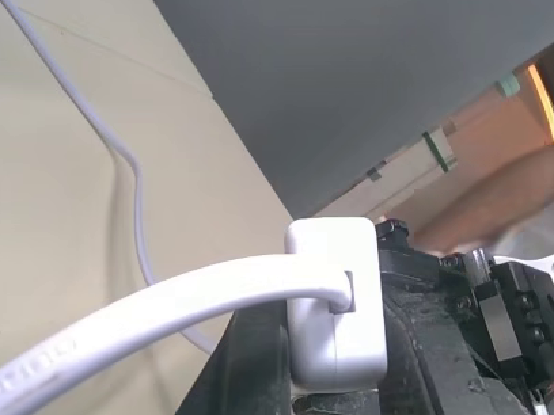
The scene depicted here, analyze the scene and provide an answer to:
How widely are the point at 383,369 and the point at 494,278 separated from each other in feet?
0.360

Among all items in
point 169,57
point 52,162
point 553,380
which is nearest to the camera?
point 553,380

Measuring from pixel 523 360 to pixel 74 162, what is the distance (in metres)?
0.228

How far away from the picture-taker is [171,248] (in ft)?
1.020

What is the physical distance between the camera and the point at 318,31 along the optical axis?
2.400ft

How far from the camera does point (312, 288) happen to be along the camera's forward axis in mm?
73

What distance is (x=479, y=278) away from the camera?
0.572ft

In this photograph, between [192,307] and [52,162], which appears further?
[52,162]

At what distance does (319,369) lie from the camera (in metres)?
0.075

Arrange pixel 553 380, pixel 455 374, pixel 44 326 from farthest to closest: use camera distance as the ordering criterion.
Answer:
1. pixel 44 326
2. pixel 553 380
3. pixel 455 374

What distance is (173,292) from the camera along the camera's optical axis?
6.8cm

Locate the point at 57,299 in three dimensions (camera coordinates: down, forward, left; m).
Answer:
(0.037, 0.212, 0.087)

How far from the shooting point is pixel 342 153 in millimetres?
754

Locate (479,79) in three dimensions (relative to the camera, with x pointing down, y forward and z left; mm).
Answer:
(-160, 681, -254)

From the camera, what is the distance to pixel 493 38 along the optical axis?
66.7 cm

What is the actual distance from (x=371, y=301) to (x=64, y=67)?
0.993ft

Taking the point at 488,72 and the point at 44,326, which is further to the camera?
the point at 488,72

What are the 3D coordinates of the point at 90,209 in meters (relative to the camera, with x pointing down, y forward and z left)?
(0.001, 0.267, 0.092)

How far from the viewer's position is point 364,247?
3.34 inches

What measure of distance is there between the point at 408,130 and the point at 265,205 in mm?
280

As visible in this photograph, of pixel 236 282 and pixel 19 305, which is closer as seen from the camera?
pixel 236 282

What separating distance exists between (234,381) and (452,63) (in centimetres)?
69.6

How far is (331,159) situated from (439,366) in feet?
2.286
